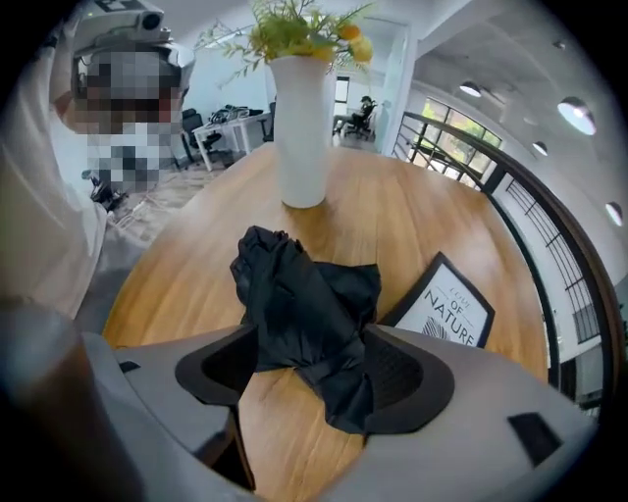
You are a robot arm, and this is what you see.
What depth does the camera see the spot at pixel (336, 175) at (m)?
The spot at pixel (336, 175) sits about 0.350 m away.
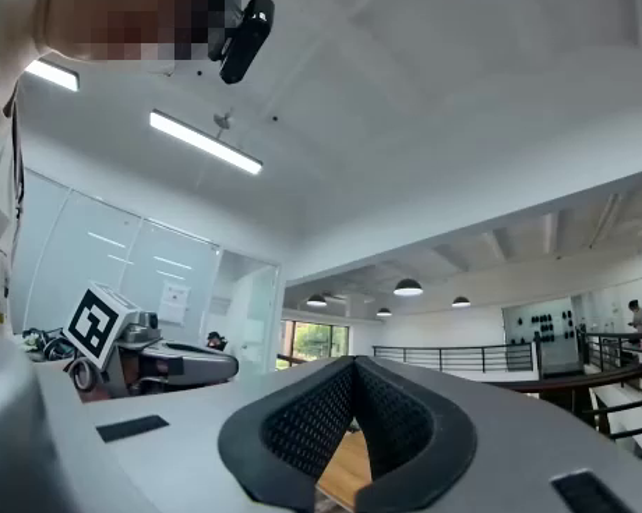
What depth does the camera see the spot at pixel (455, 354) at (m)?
The spot at pixel (455, 354) sits about 6.024 m away.
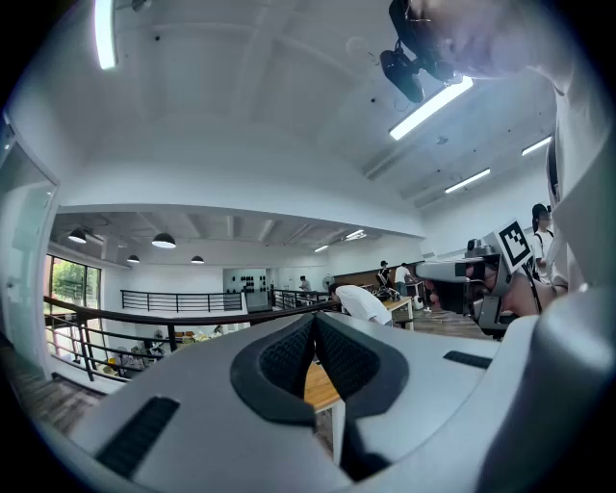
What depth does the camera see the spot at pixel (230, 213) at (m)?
The spot at pixel (230, 213) sits about 1.733 m away.
